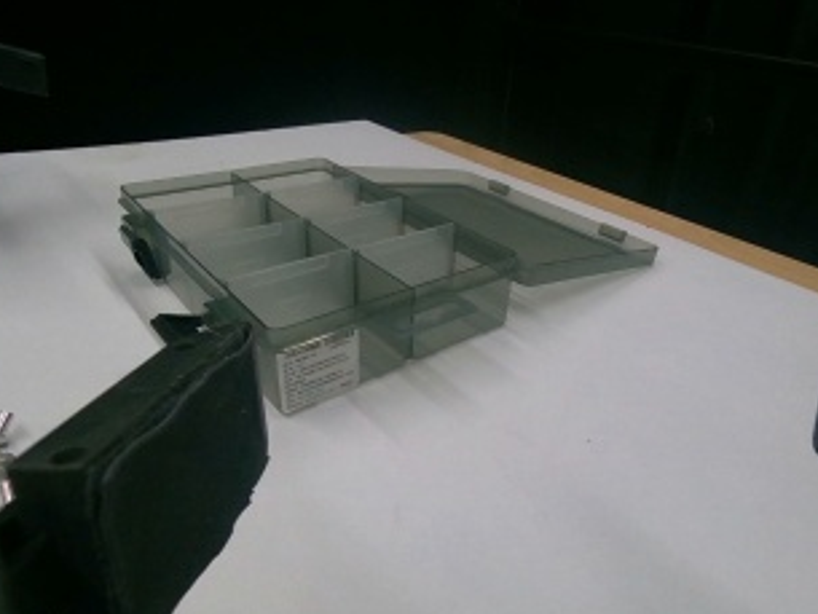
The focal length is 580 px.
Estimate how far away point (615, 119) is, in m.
1.589
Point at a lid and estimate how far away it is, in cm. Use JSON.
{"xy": [567, 245], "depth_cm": 39.9}
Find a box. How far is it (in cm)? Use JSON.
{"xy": [366, 258], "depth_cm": 27.2}
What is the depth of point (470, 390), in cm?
25.8
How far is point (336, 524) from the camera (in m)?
0.191
